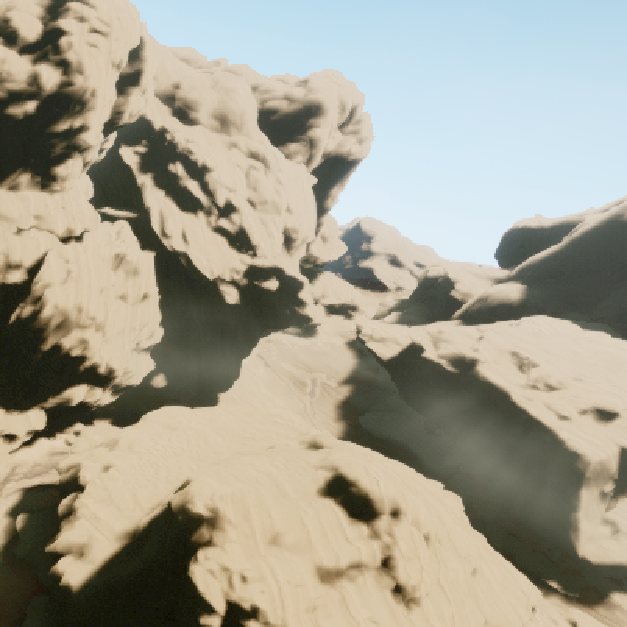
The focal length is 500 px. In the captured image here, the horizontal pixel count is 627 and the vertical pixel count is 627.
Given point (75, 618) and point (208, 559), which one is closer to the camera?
point (208, 559)

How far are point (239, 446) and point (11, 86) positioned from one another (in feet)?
103

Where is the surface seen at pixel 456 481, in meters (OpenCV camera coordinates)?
(14.74, 17.76, 56.31)

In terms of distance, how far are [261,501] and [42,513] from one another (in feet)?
60.0

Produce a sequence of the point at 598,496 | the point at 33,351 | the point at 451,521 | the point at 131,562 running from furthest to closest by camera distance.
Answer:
1. the point at 598,496
2. the point at 33,351
3. the point at 451,521
4. the point at 131,562

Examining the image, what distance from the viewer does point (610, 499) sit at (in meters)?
46.4

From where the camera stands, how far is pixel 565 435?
157 ft

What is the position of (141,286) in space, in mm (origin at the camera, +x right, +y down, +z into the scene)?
(-17256, -2752, 47661)

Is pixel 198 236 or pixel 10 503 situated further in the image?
pixel 198 236

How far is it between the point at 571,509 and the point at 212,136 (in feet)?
187

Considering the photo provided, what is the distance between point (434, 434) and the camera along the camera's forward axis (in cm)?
6784

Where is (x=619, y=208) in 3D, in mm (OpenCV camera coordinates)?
(46114, -16338, 82803)

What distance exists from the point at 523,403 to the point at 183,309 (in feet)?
118

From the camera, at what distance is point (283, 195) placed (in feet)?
210

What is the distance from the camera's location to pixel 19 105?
34584mm

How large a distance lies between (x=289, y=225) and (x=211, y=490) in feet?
161

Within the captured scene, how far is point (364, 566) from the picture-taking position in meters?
23.2

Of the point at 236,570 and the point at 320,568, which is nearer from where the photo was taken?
the point at 236,570

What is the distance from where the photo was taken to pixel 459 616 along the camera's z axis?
27097 millimetres

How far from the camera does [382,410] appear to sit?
76346mm

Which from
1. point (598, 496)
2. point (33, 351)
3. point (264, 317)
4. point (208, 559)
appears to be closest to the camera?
point (208, 559)

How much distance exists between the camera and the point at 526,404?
51.4m

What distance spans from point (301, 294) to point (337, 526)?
122ft
